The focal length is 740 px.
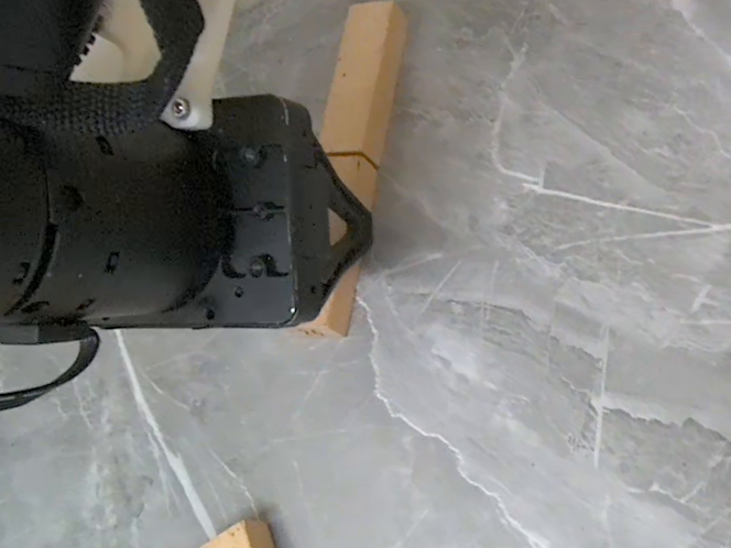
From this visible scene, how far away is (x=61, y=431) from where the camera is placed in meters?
0.41

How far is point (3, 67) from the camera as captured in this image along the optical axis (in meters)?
0.18

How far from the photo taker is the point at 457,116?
1.147 feet

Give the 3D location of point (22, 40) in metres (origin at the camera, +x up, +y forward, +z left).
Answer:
(0.041, 0.178, 0.061)

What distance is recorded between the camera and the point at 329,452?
0.32 m

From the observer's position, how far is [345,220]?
0.34 meters

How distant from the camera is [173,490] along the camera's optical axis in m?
0.36

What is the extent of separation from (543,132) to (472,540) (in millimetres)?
163

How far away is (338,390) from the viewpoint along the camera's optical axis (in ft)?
1.09

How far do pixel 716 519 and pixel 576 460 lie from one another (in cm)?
5.6

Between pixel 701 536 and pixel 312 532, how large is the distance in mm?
158

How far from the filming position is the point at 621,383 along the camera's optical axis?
10.36 inches

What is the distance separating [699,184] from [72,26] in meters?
0.20

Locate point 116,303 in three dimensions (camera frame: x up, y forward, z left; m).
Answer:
(-0.009, 0.238, 0.063)

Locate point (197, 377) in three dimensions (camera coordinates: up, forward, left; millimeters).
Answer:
(-45, 376, 68)

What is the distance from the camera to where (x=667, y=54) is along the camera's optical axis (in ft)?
0.99

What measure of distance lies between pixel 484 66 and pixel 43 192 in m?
0.20
